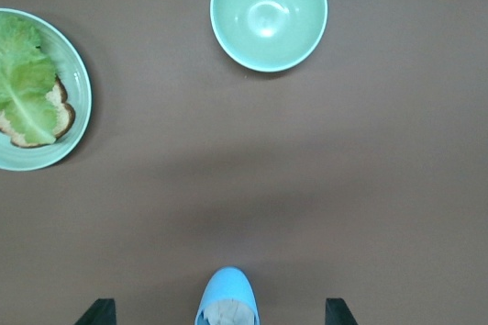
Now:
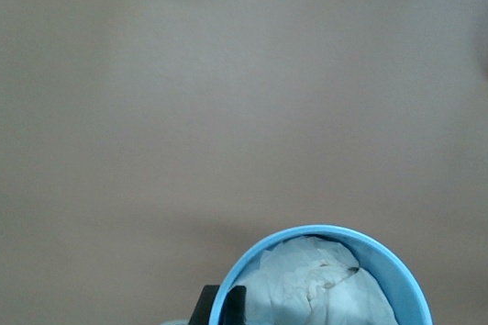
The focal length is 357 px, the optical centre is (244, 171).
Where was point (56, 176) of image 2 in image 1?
[259, 262]
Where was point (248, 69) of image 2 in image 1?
[404, 107]
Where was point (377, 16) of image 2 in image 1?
out of view
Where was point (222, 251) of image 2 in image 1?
[422, 274]
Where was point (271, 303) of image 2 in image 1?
out of view
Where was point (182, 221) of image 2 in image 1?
[380, 262]
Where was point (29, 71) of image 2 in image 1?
[208, 181]
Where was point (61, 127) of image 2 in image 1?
[250, 219]
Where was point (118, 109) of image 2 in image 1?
[297, 186]
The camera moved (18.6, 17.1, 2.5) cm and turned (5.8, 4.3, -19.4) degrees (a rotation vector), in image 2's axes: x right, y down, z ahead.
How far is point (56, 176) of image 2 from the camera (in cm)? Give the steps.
Match in image 1: (259, 262)
Lens distortion: small
Corrected for the turn = (259, 262) rotated by (-5.8, -4.3, 19.4) degrees = (194, 297)
Shift in x = 194 - 56 = 138 px
Pixels from centre = 194 - 244 = -50 px
Depth = (focal length * move right - pixels from centre * move ahead) / shift = (357 * 18.6 - (-50) * 2.5) / 138 = (6640.2 - (-125)) / 138 = 6765.2 / 138 = 49.0 cm
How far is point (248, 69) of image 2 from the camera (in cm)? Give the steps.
Match in image 1: (404, 107)
Lens distortion: small
Corrected for the turn = (404, 107) rotated by (-5.8, -4.3, 19.4) degrees = (378, 195)
Shift in x = 378 - 248 = 130 px
Pixels from centre = 378 - 244 = 134 px
Depth = (focal length * move right - pixels from centre * move ahead) / shift = (357 * 18.6 - 134 * 2.5) / 130 = (6640.2 - 335) / 130 = 6305.2 / 130 = 48.5 cm
